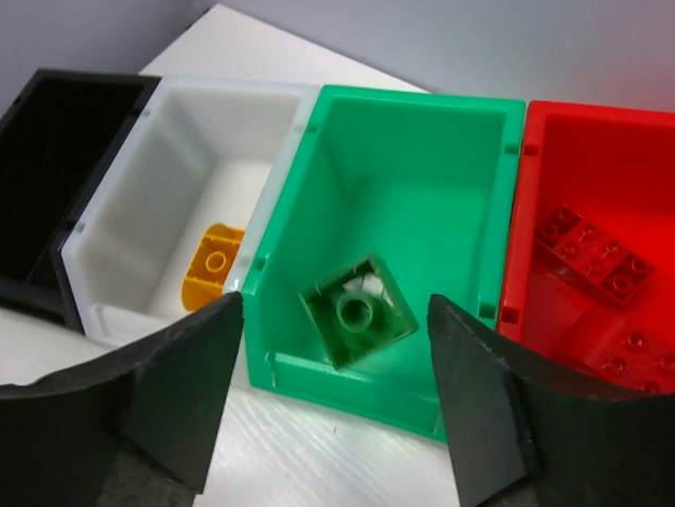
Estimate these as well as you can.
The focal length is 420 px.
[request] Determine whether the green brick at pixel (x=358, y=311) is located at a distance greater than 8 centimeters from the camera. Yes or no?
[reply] Yes
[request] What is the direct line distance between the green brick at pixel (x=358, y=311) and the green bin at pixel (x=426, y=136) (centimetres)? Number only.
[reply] 14.6
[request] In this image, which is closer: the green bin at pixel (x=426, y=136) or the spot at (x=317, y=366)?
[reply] spot at (x=317, y=366)
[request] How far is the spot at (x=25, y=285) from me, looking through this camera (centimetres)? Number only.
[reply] 29.0
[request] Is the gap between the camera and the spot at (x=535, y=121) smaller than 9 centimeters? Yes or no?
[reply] No
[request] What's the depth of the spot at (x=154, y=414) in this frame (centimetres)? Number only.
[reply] 7.0
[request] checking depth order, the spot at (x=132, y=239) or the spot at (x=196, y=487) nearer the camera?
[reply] spot at (x=196, y=487)
